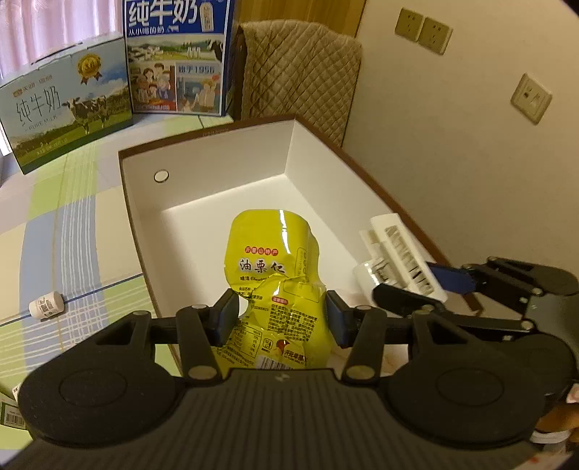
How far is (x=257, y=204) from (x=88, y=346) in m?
0.343

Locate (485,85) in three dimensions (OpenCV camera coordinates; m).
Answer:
(0.485, -0.344, 0.433)

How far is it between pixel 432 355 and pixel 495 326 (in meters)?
0.082

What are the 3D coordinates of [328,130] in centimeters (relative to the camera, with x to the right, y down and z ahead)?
(15.4, -33.2, 84.8)

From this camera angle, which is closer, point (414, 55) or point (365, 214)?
point (365, 214)

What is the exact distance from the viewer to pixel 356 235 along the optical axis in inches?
13.40

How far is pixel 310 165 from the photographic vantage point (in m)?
0.375

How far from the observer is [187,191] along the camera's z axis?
0.357 metres

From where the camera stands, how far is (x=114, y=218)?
0.339 metres

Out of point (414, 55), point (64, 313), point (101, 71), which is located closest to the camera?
point (64, 313)

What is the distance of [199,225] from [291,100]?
51.0 cm

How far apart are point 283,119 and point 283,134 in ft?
0.083

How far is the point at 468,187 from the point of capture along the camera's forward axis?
0.588 meters

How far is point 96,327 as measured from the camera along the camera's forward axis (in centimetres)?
24.4

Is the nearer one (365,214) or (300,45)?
(365,214)

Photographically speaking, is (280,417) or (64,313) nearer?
(280,417)

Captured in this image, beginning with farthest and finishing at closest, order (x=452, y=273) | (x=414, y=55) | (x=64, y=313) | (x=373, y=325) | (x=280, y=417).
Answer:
(x=414, y=55), (x=64, y=313), (x=452, y=273), (x=373, y=325), (x=280, y=417)

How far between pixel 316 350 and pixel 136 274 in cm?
26.1

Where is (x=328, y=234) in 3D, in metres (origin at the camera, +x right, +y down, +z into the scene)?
(0.066, 0.006, 0.380)

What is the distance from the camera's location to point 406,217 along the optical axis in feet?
0.856

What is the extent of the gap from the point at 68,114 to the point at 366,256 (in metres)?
0.569

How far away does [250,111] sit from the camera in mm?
647

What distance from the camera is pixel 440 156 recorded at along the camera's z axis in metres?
0.630
